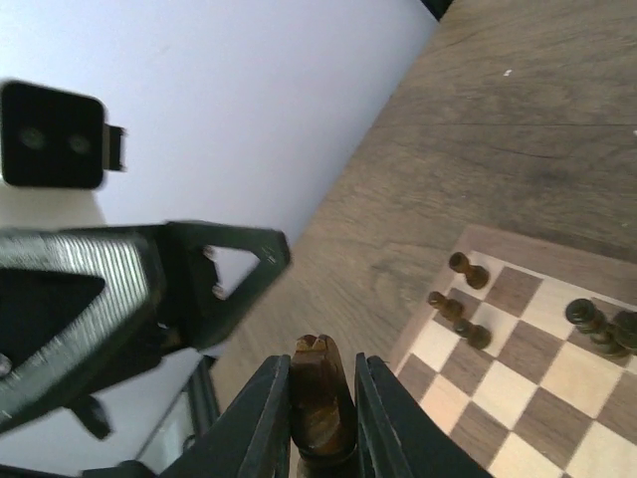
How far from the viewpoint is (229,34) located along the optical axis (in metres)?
0.559

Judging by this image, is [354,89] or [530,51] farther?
[354,89]

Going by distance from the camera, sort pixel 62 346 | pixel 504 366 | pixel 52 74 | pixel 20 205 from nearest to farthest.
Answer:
pixel 62 346
pixel 20 205
pixel 504 366
pixel 52 74

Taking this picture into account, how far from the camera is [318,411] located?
84 mm

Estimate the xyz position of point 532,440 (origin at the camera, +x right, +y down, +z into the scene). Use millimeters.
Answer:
(117, 109, 208)

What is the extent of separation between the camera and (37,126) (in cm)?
15.5

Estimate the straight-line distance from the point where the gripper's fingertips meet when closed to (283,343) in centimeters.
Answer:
41.2

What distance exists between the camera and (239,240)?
0.164 m

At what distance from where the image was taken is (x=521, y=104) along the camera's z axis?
0.377m

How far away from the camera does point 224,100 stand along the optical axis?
1.902ft

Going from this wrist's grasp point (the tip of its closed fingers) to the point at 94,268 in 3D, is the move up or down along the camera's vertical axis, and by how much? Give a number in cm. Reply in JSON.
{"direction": "up", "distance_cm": 2.6}

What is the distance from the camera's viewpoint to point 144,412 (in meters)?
0.662

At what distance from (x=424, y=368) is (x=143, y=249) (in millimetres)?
239

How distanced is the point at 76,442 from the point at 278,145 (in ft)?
1.933

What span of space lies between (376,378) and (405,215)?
0.371 meters

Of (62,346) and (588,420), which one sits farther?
(588,420)

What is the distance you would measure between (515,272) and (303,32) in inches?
19.84

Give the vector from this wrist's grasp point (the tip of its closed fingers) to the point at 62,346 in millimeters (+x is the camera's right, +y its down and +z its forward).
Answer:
(-75, -4, 15)

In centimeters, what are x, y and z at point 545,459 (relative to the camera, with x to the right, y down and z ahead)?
(11.9, 11.4, 19.9)

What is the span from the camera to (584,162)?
0.964 ft

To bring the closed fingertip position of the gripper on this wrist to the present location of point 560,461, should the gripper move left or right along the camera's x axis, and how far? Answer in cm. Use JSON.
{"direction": "right", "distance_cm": 12.2}

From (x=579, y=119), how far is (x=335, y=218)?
308 millimetres

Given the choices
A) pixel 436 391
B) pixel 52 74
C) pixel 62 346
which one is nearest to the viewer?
pixel 62 346

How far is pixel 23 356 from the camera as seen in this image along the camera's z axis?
123 millimetres

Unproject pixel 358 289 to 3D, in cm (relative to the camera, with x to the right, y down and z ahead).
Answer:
(4.7, 5.6, 43.1)

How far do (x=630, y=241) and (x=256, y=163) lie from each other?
1.628 ft

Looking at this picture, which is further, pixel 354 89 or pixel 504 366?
pixel 354 89
